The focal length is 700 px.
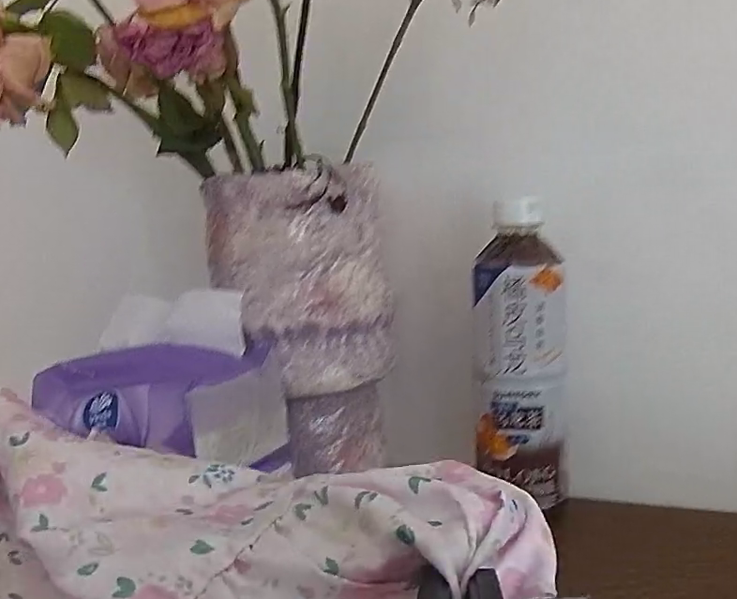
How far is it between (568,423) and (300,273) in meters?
0.216

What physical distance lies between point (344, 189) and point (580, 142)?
159 mm

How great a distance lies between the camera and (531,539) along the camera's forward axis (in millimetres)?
142

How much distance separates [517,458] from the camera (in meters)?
0.437

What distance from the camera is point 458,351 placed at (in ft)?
1.689

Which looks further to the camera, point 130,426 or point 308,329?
point 308,329

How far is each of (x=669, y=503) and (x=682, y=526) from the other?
0.214ft

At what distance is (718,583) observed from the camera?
12.79 inches

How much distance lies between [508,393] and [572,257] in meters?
0.106

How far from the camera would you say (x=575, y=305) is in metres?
0.466

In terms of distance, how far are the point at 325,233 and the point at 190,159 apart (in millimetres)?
117

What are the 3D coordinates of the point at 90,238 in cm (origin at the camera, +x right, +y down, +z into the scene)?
(-29.5, -7.2, 70.3)

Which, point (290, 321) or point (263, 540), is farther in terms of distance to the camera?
point (290, 321)

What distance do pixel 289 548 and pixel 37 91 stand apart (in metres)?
0.381

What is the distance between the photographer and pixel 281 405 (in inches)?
17.24

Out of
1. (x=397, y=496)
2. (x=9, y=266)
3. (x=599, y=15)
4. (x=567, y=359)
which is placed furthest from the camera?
(x=9, y=266)

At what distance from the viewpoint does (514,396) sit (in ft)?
1.417

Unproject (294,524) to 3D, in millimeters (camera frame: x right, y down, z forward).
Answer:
(-17, 49, 147)

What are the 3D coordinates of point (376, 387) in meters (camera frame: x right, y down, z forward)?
(0.006, 0.069, 0.549)

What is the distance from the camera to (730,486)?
1.403 ft

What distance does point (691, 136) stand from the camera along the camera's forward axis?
411 millimetres

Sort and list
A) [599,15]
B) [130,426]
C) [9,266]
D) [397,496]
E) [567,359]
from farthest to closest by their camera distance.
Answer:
[9,266]
[567,359]
[599,15]
[130,426]
[397,496]

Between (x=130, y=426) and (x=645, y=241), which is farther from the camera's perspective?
(x=645, y=241)
